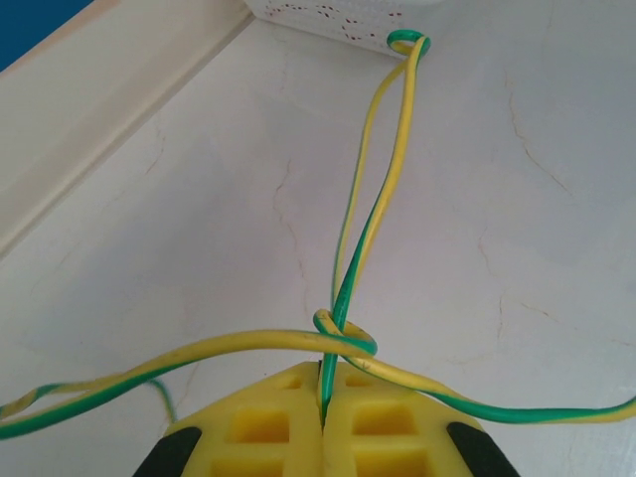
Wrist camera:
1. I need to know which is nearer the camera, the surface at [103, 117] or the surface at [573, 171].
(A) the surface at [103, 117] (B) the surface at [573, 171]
B
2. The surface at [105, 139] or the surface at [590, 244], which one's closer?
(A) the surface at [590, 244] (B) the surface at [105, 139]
A
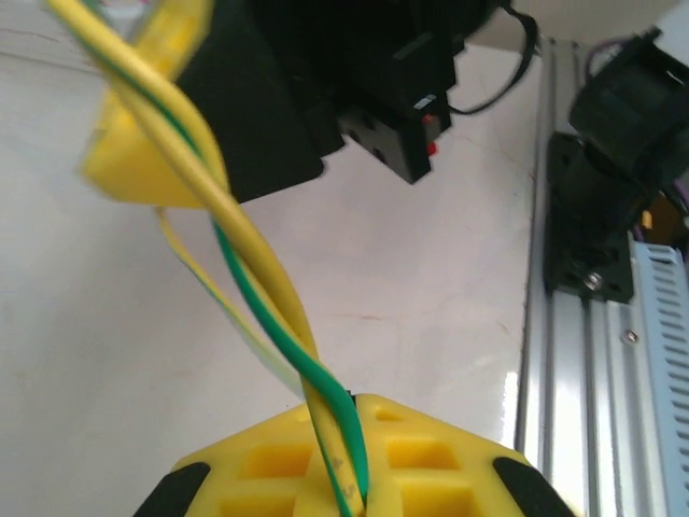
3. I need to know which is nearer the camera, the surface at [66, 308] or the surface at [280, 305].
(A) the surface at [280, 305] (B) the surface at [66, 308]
A
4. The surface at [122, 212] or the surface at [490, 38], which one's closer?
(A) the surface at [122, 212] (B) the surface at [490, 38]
A
